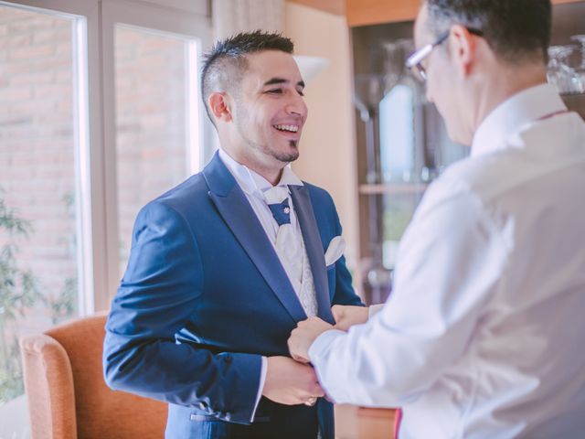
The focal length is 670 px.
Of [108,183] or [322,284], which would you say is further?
[108,183]

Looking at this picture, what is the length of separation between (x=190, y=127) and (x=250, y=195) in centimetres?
206

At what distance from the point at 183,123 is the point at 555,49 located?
6.20 ft

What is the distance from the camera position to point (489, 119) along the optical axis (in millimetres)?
1053

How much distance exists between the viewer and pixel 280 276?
60.6 inches

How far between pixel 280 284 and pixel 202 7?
2.41m

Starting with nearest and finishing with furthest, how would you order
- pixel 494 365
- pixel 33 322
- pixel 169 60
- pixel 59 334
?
pixel 494 365
pixel 59 334
pixel 33 322
pixel 169 60

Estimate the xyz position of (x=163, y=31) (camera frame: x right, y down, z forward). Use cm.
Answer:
(-64, -93, 333)

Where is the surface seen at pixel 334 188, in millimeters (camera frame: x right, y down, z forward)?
(251, -184, 4039)

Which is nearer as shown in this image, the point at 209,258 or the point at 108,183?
the point at 209,258

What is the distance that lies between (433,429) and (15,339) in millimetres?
2209

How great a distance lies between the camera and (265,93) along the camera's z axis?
5.89 feet

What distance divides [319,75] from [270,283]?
272cm

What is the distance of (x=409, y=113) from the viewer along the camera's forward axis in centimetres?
355

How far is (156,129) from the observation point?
3.49m

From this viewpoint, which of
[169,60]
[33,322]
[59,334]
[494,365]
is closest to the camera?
[494,365]

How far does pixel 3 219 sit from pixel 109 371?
1555mm

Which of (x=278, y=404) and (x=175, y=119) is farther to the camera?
(x=175, y=119)

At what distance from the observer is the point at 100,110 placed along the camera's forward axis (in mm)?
2988

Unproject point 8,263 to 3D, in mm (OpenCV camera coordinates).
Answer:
(-1159, 181, 2738)

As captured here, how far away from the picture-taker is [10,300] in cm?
275

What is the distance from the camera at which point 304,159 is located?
4082 mm

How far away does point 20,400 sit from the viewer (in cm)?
272
